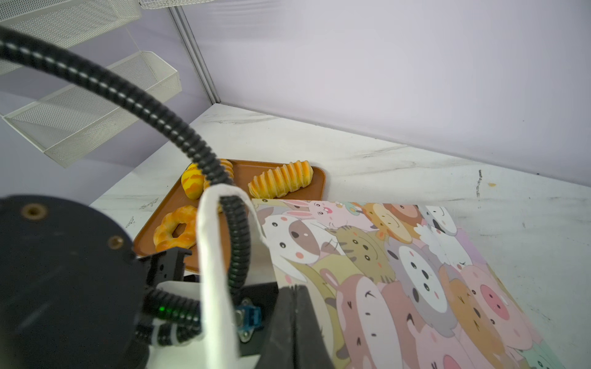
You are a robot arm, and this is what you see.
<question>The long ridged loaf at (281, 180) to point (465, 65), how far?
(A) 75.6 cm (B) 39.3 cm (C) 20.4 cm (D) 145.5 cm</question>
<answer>B</answer>
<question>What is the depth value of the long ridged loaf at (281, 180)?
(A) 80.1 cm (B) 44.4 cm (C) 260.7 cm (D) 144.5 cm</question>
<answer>B</answer>
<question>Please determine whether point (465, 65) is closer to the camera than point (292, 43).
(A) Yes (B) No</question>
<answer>A</answer>
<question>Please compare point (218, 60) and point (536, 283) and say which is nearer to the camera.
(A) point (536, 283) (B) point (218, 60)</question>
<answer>A</answer>
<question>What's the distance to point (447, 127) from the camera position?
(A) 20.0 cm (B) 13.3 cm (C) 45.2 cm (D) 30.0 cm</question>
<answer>C</answer>
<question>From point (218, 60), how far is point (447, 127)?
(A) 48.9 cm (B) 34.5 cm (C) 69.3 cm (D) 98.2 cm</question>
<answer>C</answer>
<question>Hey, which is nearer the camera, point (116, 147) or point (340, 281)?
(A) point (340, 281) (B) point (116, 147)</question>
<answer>A</answer>
